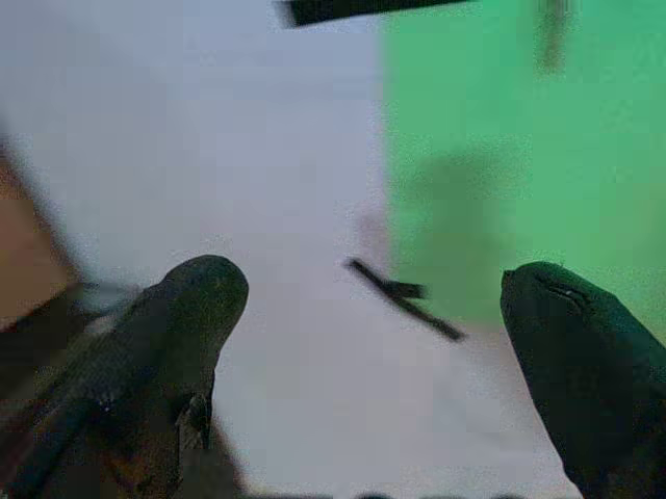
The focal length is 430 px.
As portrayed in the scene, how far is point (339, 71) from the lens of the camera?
288 mm

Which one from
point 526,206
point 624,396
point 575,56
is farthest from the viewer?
point 526,206

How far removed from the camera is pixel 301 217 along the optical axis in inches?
15.05

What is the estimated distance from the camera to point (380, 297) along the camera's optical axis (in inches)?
15.90

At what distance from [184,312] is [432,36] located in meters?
0.241

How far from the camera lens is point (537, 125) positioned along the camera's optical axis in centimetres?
26.0

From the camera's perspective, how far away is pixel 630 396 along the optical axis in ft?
0.199

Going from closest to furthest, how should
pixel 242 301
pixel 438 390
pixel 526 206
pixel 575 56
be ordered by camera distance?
pixel 242 301
pixel 575 56
pixel 526 206
pixel 438 390

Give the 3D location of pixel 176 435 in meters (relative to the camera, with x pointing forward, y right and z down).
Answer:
(0.070, -0.027, 0.031)

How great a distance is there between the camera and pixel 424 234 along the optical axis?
342mm

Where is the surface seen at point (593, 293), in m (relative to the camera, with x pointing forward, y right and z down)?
(0.078, 0.047, 0.008)

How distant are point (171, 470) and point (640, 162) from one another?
29.1cm

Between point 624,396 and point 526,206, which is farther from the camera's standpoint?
point 526,206

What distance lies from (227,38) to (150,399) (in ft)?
1.000

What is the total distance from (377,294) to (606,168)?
8.37 inches

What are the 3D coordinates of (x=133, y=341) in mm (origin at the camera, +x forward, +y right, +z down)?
(66, -32, 15)

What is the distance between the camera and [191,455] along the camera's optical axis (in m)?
0.075

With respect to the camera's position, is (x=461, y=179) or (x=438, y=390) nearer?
(x=461, y=179)

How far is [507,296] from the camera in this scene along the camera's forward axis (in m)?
0.099

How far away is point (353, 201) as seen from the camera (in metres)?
0.350

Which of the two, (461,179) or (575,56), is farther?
(461,179)

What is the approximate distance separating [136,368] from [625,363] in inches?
2.85

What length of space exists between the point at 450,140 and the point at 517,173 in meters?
0.050
